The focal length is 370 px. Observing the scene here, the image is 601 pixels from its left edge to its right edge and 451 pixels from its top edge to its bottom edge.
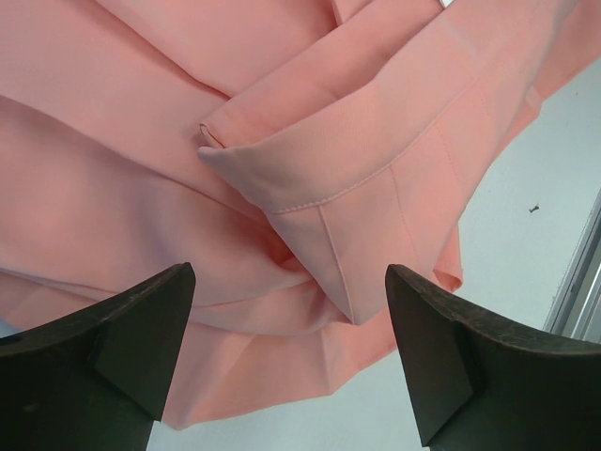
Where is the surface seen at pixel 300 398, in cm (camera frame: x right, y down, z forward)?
(-0.2, 11.7, 25.5)

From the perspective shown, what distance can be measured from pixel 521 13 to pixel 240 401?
0.301m

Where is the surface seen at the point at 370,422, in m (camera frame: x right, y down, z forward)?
(0.051, 0.146, 0.279)

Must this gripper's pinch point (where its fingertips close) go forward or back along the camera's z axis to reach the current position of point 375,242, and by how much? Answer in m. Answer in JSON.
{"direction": "forward", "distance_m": 0.037}

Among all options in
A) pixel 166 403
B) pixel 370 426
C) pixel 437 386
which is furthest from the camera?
pixel 370 426

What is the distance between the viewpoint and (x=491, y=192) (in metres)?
0.302

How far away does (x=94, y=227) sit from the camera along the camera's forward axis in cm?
20.2

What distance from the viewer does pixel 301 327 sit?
23.4 centimetres

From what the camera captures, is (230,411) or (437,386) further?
(230,411)

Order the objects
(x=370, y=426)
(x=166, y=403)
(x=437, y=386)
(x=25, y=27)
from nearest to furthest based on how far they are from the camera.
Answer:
1. (x=437, y=386)
2. (x=25, y=27)
3. (x=166, y=403)
4. (x=370, y=426)

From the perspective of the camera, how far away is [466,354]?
80 mm

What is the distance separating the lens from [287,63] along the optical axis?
0.223m

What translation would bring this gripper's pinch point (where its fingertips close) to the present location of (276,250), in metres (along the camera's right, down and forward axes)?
(-0.010, -0.005, 0.064)

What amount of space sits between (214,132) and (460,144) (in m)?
0.139

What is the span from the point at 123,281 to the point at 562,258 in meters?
0.371

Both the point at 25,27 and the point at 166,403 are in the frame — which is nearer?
the point at 25,27

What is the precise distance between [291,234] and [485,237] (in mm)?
204

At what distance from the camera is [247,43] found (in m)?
0.222

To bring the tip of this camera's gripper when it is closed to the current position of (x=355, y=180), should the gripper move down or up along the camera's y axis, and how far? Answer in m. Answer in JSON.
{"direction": "up", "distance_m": 0.039}

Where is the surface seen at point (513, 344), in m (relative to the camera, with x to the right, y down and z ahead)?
(0.039, 0.021, 0.068)

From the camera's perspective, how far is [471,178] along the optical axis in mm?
212

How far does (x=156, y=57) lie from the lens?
20.6cm

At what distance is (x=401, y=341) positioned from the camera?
131mm

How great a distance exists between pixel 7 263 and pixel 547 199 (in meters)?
0.401

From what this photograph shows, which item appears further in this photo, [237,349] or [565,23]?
[565,23]

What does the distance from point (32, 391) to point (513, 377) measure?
83mm

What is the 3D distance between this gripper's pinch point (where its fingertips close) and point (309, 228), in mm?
29
